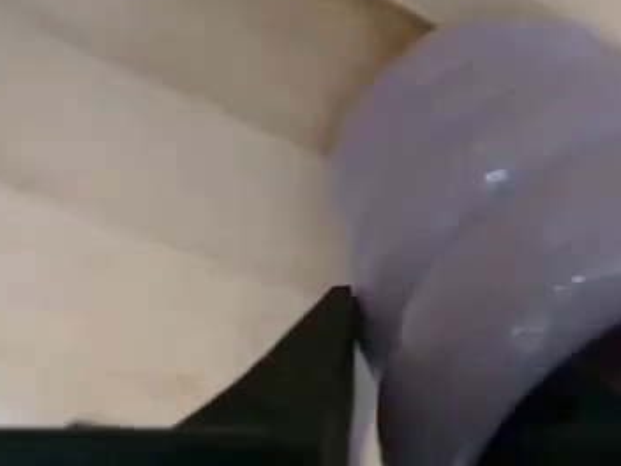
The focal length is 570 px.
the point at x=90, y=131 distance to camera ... 15 centimeters.
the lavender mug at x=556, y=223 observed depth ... 7 centimeters.
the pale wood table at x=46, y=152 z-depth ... 16 centimeters.
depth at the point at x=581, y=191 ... 7 centimeters.
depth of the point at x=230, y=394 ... 7 centimeters.
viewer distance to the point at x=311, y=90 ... 15 centimeters.
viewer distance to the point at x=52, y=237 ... 17 centimeters.
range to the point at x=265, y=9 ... 14 centimeters.
